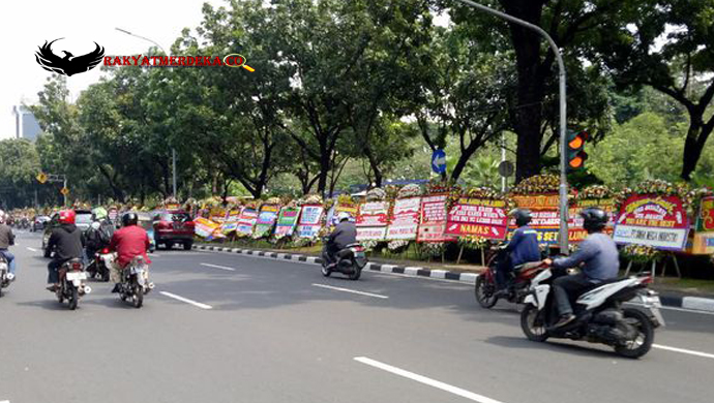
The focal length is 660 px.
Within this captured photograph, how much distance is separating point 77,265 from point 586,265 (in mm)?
7560

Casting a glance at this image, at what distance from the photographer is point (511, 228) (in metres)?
16.3

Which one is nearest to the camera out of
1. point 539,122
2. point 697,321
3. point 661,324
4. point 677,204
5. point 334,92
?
point 661,324

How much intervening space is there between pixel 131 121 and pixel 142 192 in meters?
11.0

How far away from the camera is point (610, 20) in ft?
60.9

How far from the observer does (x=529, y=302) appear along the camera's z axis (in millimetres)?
7617

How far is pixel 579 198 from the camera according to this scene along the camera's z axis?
1477 cm

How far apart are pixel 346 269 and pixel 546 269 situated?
24.0 feet

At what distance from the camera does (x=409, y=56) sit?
23.0 metres

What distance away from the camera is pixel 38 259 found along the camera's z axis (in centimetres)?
2108

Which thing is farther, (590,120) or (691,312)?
(590,120)

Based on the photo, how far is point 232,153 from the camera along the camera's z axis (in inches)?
1481

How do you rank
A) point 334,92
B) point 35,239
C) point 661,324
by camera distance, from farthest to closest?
point 35,239 > point 334,92 > point 661,324

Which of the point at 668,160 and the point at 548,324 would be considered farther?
the point at 668,160

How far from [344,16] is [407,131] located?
981cm

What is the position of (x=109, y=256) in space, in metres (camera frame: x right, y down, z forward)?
(-5.12, 1.14, 13.56)

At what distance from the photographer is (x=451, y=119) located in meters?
27.3

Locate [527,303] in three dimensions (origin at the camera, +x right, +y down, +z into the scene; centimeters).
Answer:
(199, 119, 766)

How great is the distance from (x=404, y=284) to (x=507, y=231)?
383cm

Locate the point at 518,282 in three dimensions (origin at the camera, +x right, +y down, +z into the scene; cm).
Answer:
(236, 118, 955)

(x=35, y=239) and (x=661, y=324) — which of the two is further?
(x=35, y=239)

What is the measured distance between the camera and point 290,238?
25.7 m

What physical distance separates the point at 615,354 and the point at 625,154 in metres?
35.0
